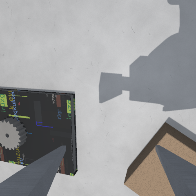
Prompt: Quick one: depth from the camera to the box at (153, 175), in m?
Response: approximately 0.216 m

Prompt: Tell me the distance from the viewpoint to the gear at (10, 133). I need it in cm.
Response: approximately 29.0 cm

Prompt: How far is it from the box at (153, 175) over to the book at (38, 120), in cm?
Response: approximately 19.6 cm

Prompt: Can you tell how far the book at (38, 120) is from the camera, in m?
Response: approximately 0.285 m

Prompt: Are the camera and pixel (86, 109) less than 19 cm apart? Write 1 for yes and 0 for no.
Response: 0

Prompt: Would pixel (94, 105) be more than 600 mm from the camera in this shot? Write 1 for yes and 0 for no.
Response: 0

